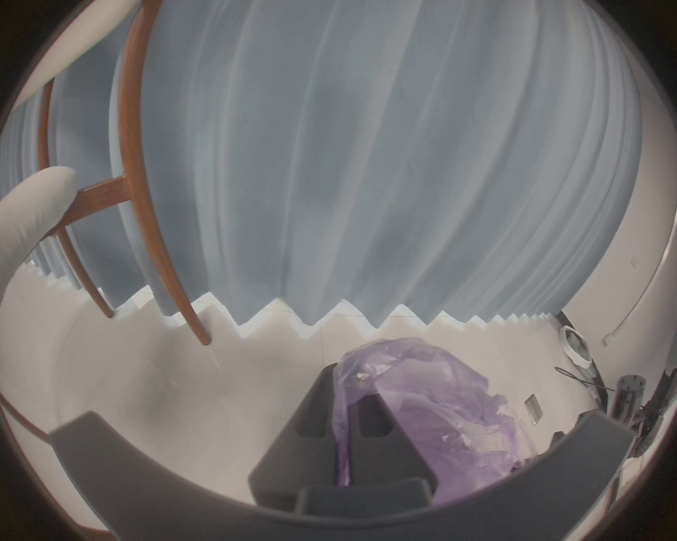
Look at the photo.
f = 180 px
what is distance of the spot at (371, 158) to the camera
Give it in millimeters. about 223 millimeters
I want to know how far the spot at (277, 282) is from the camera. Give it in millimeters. about 447 millimeters
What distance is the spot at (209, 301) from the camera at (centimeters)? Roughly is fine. about 45 centimeters
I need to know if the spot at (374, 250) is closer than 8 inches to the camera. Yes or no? no
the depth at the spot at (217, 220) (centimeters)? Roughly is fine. about 25 centimeters
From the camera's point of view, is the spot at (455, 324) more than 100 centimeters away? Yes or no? no
